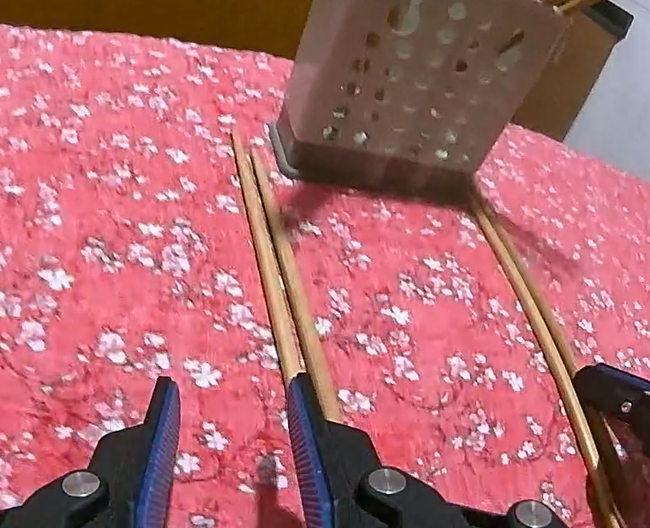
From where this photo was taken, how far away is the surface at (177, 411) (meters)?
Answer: 0.117 m.
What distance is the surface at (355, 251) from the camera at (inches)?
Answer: 9.6 in.
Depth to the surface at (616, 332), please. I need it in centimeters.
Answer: 29.0 cm.
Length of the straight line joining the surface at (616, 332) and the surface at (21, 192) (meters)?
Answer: 0.363 m.
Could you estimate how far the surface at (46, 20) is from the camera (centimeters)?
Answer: 108.0 cm.
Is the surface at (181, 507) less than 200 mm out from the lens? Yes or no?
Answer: Yes.
